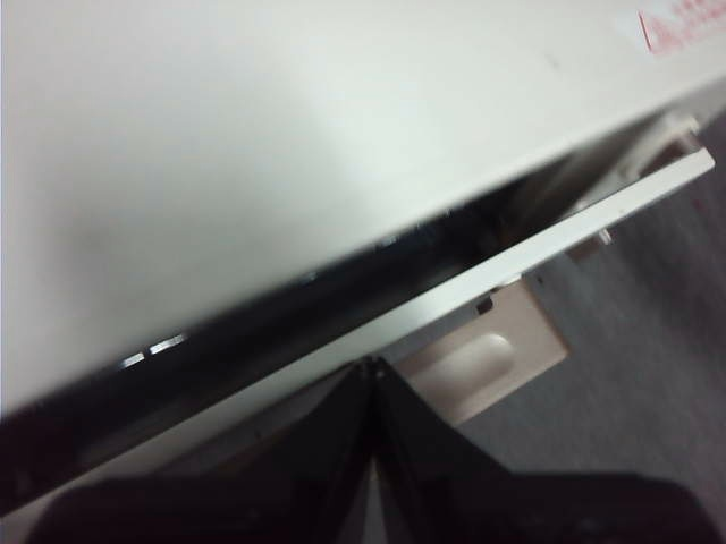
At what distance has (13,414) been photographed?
108 millimetres

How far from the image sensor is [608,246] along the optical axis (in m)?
0.376

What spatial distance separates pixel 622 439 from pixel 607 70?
25.3 centimetres

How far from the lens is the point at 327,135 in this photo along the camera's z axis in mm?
137

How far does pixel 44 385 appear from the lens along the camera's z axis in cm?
11.2

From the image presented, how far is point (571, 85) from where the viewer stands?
0.499 feet

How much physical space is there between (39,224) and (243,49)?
71mm

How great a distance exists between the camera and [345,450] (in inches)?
3.46

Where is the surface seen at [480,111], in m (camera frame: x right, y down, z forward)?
(0.031, -0.046, 0.146)

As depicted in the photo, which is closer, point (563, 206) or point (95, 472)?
point (95, 472)

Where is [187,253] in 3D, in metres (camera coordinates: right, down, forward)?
(-0.043, -0.005, 0.121)

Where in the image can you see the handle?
(488, 357)

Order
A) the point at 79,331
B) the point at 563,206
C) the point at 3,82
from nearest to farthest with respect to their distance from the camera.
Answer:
the point at 79,331
the point at 3,82
the point at 563,206

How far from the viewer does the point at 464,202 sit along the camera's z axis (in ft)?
0.457

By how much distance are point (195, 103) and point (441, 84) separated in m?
0.068

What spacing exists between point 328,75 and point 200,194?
50 mm

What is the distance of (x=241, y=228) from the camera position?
0.125 meters

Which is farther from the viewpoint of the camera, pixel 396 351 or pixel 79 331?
pixel 396 351
